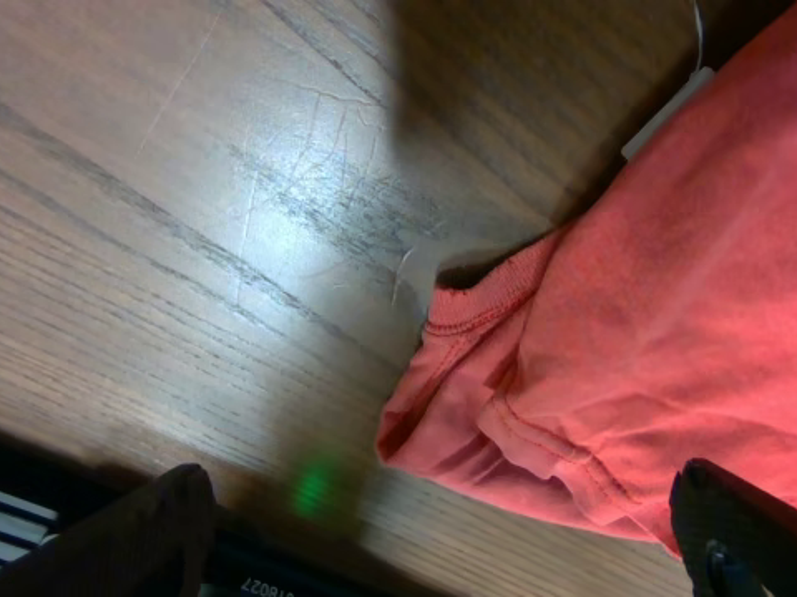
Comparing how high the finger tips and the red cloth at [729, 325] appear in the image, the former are lower.
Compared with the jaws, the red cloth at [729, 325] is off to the right.
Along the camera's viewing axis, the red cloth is 16.5 cm out.
